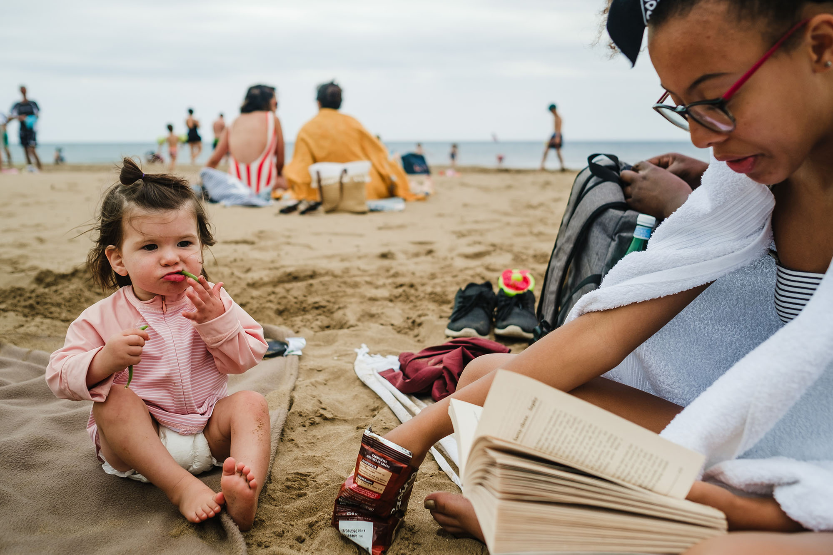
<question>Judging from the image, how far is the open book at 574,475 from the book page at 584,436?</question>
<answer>2.7 cm</answer>
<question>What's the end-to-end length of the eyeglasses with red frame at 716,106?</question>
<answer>13.3 cm</answer>
